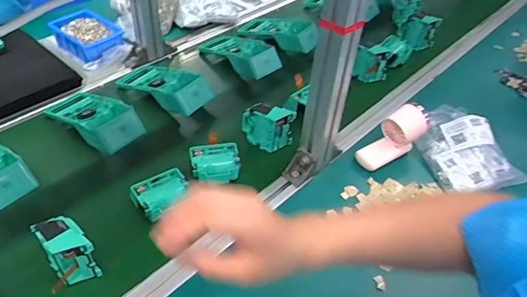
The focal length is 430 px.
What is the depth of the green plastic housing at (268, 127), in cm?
73.9
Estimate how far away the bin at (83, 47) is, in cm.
89.3
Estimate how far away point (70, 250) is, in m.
0.52
